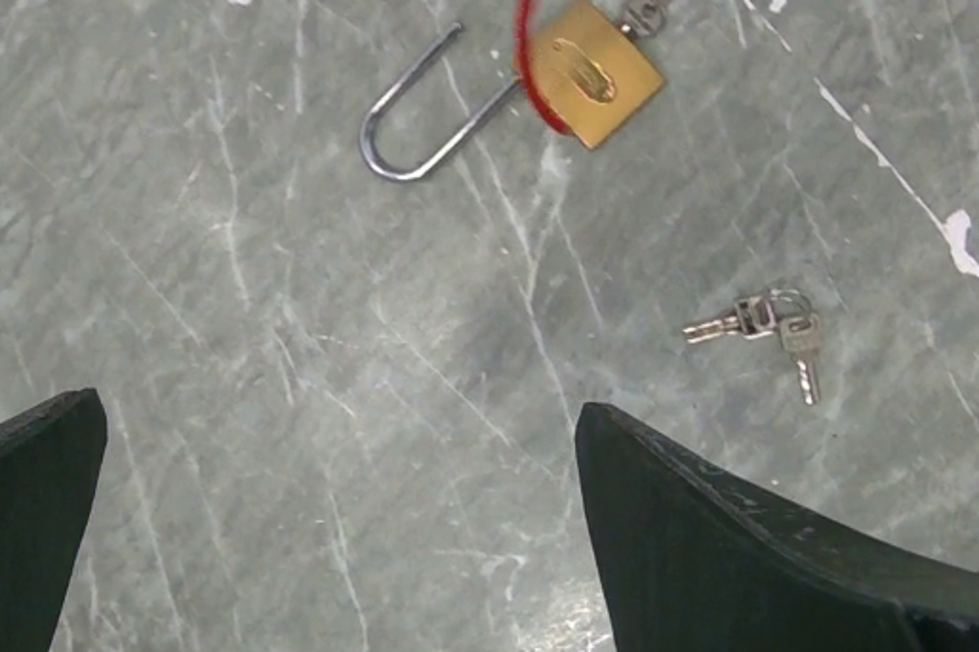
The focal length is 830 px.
Were the photo reflected across its horizontal midline, where would the small silver key at pixel (799, 330) end up, left or right?
right
If objects are stored in an array ordered by image column, with index 0 at the left, which gets index 0: the lock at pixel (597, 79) or the small silver key at pixel (799, 330)?
the lock
As seen from the camera, a string stretched from the lock to the gripper would run in which direction, left or right?
left
